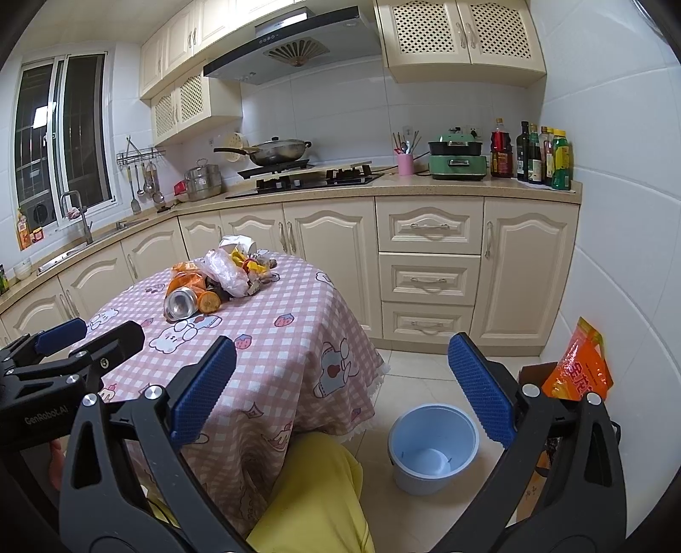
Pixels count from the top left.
Input: Of the surface at <488, 143> and the surface at <333, 367>, which sits deeper in the scene?
A: the surface at <333, 367>
B: the surface at <488, 143>
Output: B: the surface at <488, 143>
Input: Depth to the surface at <437, 359>, please.
A: 428 mm
B: 1134 mm
C: 697 mm
D: 263 mm
Output: B: 1134 mm
Input: Check which of the surface at <255, 277> and the surface at <218, 361> is farther from the camera.
A: the surface at <255, 277>
B: the surface at <218, 361>
Output: A: the surface at <255, 277>
Input: Distance of the surface at <310, 244> from the lens?
A: 2243 mm
B: 572 mm
C: 1133 mm
D: 4441 mm
Output: C: 1133 mm
Input: camera to the surface at <297, 342> distance pls
A: 440 mm
B: 625 mm
C: 310 mm
D: 887 mm
Output: C: 310 mm
